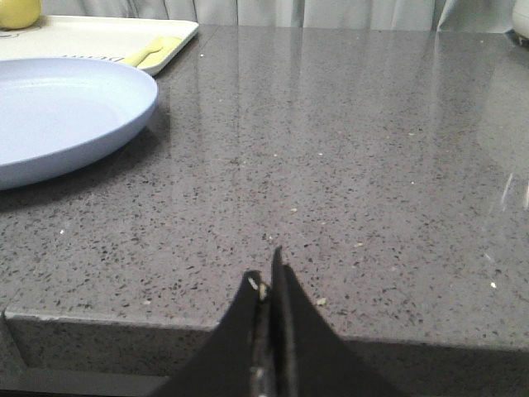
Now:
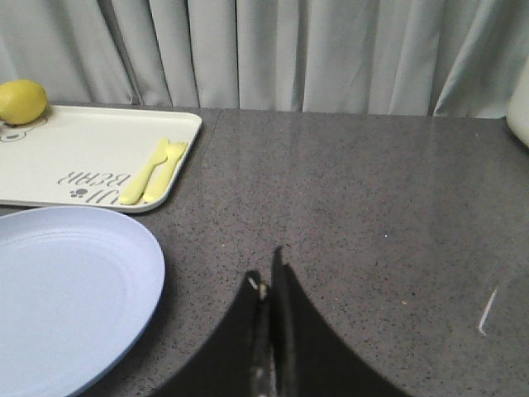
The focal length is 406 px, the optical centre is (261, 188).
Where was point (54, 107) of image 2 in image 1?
[47, 17]
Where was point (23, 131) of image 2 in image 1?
[16, 33]
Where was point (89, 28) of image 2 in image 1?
out of view
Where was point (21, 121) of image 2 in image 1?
[14, 25]
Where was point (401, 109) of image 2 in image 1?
[404, 25]
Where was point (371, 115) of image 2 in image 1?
[374, 30]
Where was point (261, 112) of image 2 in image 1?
[261, 28]
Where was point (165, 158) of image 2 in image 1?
[160, 48]
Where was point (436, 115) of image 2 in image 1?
[440, 30]
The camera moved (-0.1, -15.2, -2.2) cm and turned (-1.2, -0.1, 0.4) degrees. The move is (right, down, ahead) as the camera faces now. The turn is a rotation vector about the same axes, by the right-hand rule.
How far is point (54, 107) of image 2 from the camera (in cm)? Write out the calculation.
In image 1: (47, 17)
Lens distortion: small
Without the rotation = (47, 17) rotated by (1.2, 0.1, -0.4) degrees = (45, 9)
Disparity in y = 9 - 107 = -98 px
Pixels from centre = 9 - 188 = -179 px
Depth = (focal length * move down - pixels from centre * move ahead) / disparity = (406 * (-15.2) - (-179) * (-2.2)) / (-98) = (-6171.2 - 393.8) / (-98) = -6565 / (-98) = 67.0 cm
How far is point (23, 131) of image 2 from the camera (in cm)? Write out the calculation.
In image 1: (16, 33)
Lens distortion: small
Without the rotation = (16, 33) rotated by (1.2, 0.1, -0.4) degrees = (14, 25)
Disparity in y = 25 - 131 = -106 px
Pixels from centre = 25 - 188 = -163 px
Depth = (focal length * move down - pixels from centre * move ahead) / disparity = (406 * (-15.2) - (-163) * (-2.2)) / (-106) = (-6171.2 - 358.6) / (-106) = -6529.8 / (-106) = 61.6 cm
